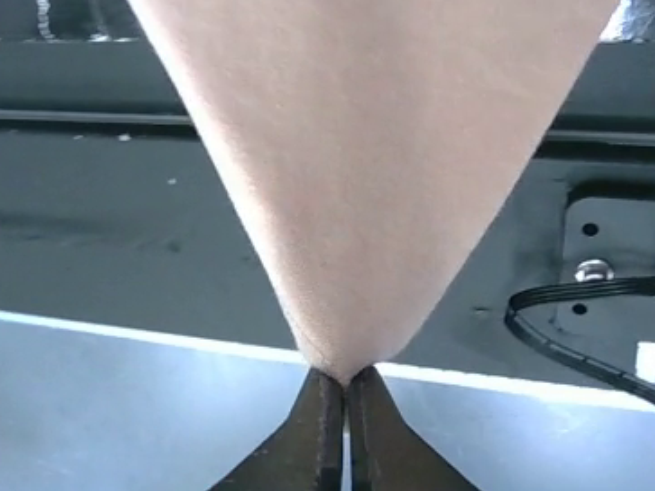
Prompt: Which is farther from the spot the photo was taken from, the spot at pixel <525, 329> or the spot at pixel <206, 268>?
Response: spot at pixel <206, 268>

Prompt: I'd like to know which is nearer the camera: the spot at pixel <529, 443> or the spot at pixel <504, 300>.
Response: spot at pixel <504, 300>

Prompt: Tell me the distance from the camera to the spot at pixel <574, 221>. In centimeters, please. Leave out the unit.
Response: 26.8

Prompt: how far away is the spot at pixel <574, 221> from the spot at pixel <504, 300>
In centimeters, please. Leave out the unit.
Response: 5.3

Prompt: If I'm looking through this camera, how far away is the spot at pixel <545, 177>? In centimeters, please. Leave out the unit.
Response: 26.9

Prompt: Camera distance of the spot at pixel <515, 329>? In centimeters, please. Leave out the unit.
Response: 30.1

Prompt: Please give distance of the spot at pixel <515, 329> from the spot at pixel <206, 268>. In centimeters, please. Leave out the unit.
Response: 15.1

